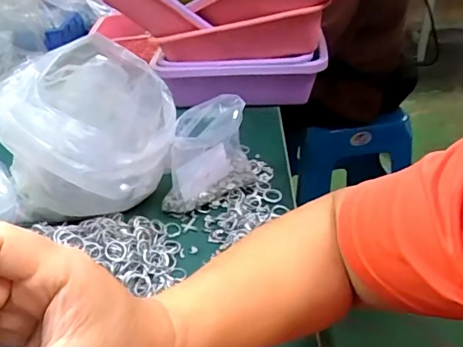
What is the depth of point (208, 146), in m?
0.546
